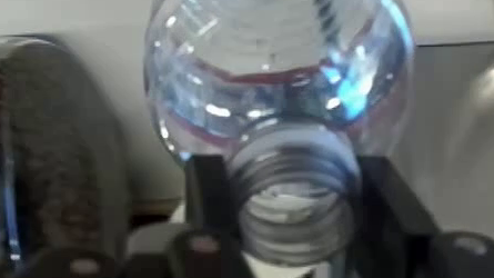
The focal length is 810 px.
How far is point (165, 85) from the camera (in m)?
0.186
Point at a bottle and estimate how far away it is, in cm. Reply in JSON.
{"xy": [278, 68], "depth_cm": 17.1}
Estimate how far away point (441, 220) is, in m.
0.391
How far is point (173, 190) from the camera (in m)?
0.602
